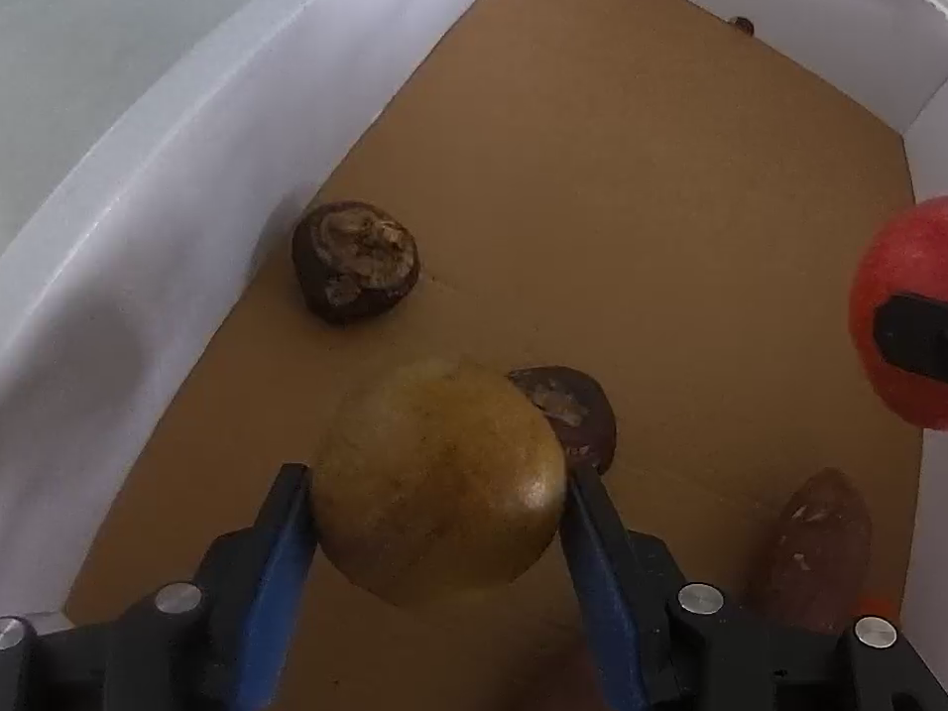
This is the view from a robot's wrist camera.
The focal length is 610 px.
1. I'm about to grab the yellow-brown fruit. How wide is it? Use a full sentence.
The real-world width of the yellow-brown fruit is close to 45mm.
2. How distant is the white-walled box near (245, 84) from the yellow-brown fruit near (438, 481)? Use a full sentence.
Taking depth into account, the yellow-brown fruit and the white-walled box are 99mm apart.
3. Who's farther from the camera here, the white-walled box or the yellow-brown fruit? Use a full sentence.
Of the white-walled box and the yellow-brown fruit, the camera is farther from the white-walled box.
